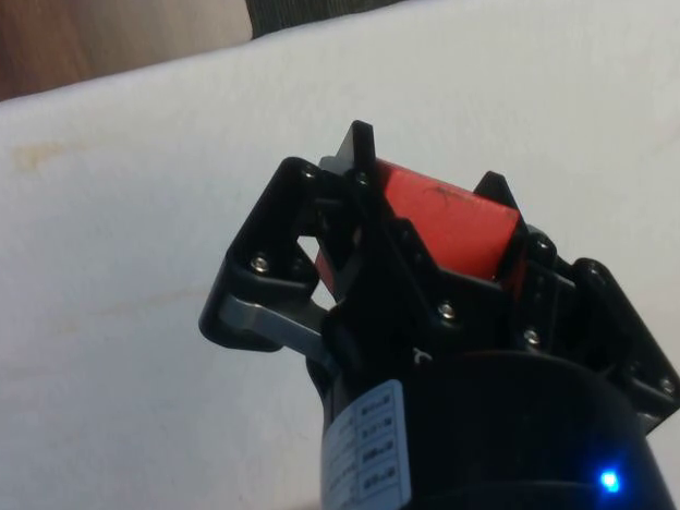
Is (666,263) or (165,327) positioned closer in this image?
(165,327)

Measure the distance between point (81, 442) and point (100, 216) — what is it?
0.572ft

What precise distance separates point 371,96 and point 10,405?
0.348 meters

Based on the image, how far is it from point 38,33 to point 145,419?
0.288 metres

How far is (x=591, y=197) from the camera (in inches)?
22.34

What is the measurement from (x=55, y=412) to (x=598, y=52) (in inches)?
19.88

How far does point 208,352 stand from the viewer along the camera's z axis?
0.512m

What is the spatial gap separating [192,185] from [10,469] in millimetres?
250

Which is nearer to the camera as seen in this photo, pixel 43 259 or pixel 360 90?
pixel 43 259

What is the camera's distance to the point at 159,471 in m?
0.523

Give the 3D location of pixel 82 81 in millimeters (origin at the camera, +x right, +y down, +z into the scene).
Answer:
(-179, -121, 467)

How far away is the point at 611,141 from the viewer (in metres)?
0.561

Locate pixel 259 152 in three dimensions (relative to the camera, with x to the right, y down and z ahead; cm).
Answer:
(-5.9, -7.5, 48.8)

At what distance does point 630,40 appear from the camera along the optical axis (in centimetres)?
54.4

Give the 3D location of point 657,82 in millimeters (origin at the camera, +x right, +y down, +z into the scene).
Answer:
(265, -144, 559)

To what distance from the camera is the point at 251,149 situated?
0.486 m

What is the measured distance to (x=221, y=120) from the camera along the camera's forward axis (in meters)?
0.476

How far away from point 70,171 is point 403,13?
263 millimetres

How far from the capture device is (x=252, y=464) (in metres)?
0.543

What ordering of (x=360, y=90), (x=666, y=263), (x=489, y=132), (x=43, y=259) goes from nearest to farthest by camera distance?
1. (x=43, y=259)
2. (x=360, y=90)
3. (x=489, y=132)
4. (x=666, y=263)

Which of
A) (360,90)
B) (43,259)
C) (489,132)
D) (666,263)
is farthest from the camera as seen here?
(666,263)

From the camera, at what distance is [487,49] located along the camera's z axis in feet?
1.690

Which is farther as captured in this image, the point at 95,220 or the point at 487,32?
the point at 487,32
